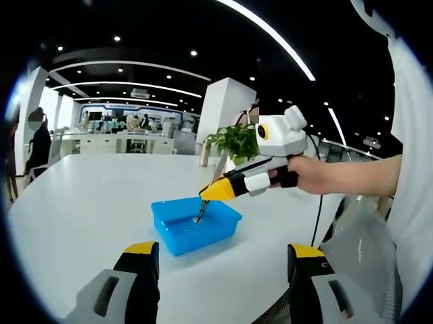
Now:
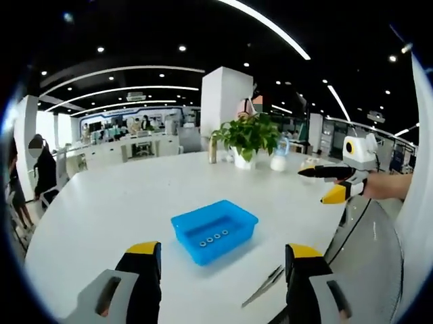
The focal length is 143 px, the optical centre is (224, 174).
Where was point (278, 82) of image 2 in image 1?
[280, 100]
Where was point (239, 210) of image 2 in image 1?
[224, 207]
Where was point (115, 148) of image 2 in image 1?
[110, 139]
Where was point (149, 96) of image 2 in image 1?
[153, 95]
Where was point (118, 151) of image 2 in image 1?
[112, 143]
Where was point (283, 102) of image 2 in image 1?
hidden
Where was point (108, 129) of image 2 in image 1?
[107, 122]
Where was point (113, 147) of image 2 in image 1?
[109, 138]
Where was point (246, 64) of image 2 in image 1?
[252, 78]
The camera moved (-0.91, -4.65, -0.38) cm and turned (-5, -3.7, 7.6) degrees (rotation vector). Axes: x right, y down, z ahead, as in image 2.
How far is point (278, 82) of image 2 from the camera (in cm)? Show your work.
Same point in image 1: (280, 100)
Lens distortion: too large to triangulate
Depth ≈ 303.0 cm
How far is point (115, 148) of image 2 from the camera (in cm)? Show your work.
Same point in image 1: (110, 139)
Lens distortion: too large to triangulate
Depth ≈ 192.4 cm
